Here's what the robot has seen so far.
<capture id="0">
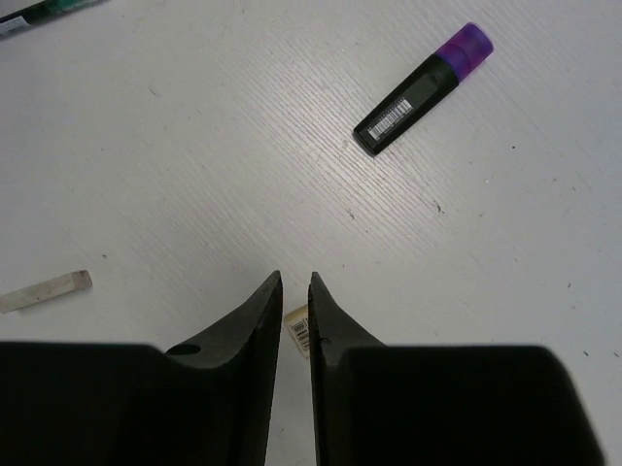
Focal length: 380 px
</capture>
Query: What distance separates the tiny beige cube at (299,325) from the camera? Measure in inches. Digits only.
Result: 10.2
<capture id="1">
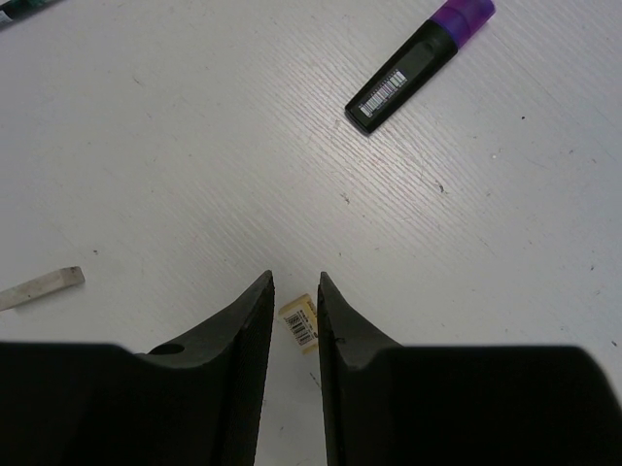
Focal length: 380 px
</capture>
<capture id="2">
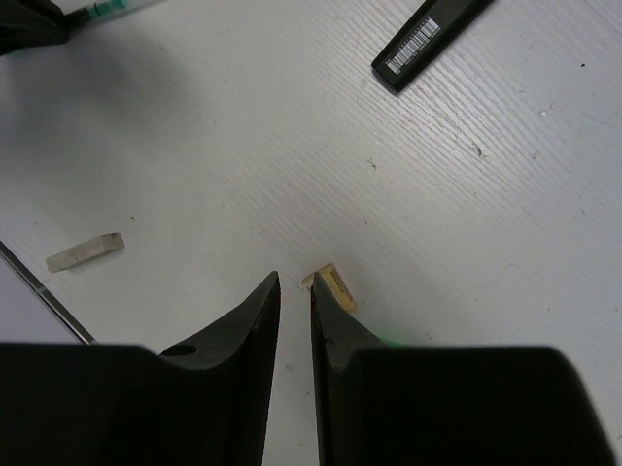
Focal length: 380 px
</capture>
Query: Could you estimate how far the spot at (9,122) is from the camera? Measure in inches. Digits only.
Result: 11.4
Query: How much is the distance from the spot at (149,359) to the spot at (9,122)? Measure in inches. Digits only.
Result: 13.6
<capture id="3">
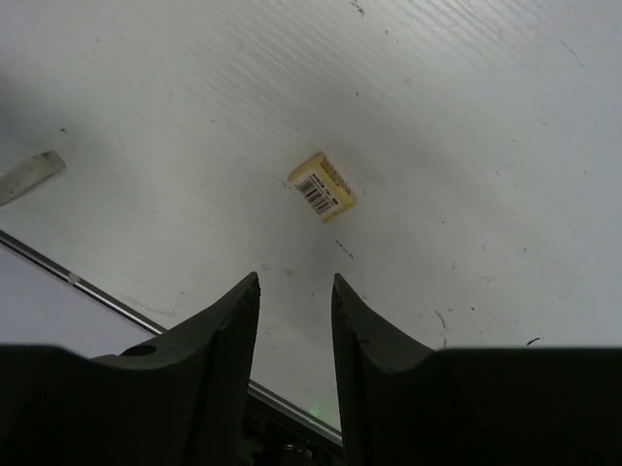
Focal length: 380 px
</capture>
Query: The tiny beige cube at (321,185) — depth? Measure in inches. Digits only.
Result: 7.8
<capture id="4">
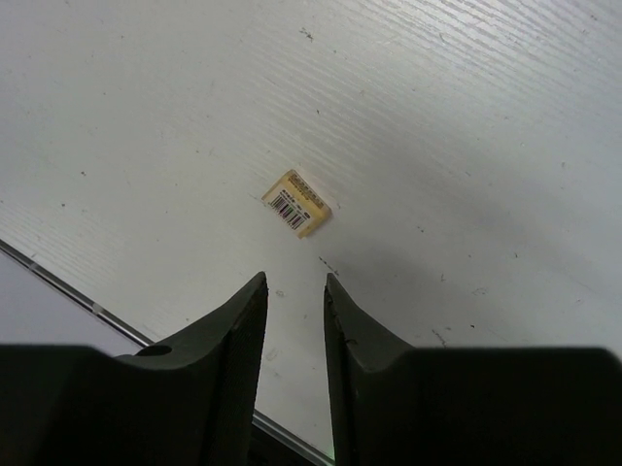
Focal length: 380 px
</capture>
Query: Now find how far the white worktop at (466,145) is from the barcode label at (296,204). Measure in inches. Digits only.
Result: 3.6
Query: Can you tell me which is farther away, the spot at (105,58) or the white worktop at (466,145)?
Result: spot at (105,58)
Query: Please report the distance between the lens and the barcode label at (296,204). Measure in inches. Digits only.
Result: 8.1
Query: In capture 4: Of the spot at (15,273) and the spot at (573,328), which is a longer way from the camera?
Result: spot at (15,273)
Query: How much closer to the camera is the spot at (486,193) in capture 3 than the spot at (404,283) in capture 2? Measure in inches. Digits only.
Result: 1.6
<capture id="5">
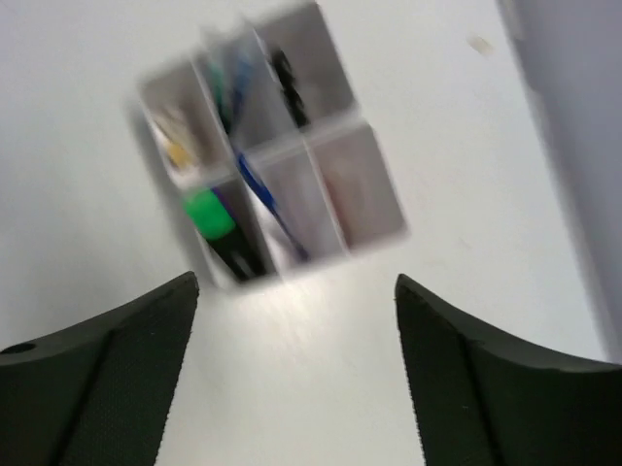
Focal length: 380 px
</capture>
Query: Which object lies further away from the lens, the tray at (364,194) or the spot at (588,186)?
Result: spot at (588,186)
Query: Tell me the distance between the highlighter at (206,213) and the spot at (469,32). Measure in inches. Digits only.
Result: 16.9
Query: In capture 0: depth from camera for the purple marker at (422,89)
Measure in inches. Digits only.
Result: 9.9
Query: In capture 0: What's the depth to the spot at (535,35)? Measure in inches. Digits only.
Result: 10.3
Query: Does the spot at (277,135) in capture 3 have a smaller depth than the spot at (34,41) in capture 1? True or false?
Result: true
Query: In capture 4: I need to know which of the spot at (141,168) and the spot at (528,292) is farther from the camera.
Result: spot at (141,168)
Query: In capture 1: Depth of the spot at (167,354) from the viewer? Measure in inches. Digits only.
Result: 2.8
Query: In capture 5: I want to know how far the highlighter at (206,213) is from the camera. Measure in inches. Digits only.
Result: 11.4
